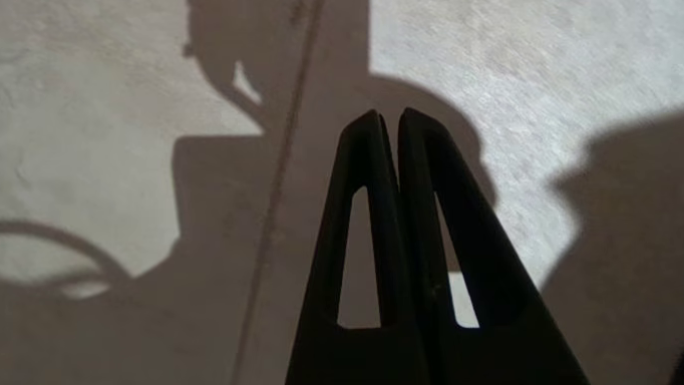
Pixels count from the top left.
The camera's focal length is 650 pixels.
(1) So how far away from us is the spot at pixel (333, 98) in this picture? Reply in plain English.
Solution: Approximately 9.9 in.
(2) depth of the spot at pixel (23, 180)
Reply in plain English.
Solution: 10.4 in from the camera.
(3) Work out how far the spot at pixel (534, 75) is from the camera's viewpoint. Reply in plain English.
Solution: 9.6 in.
